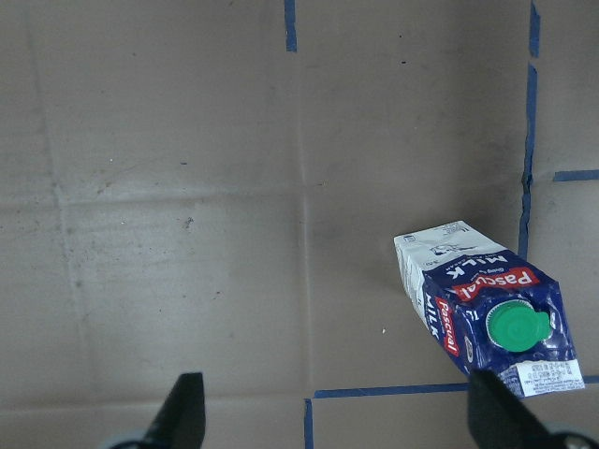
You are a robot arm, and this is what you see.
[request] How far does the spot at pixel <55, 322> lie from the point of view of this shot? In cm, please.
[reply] It's roughly 47.8 cm from the lens.
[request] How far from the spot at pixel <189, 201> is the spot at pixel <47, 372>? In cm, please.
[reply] Best guess: 26.0 cm.
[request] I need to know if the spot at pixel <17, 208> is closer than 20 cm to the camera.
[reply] No.
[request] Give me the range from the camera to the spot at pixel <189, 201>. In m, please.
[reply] Around 0.453 m.
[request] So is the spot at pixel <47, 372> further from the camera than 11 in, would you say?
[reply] Yes.
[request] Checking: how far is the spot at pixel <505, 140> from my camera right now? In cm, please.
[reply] Depth: 44.5 cm.
